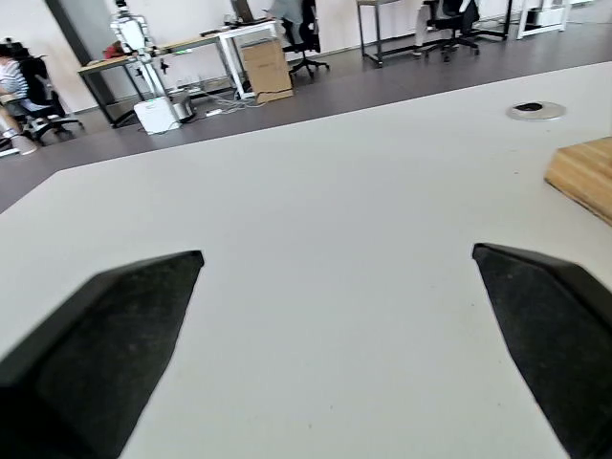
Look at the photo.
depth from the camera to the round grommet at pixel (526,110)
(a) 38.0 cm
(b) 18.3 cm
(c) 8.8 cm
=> a
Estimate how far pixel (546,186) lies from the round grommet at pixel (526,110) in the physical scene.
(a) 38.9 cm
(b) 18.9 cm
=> b
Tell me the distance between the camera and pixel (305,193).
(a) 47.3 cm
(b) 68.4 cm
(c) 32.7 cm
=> c
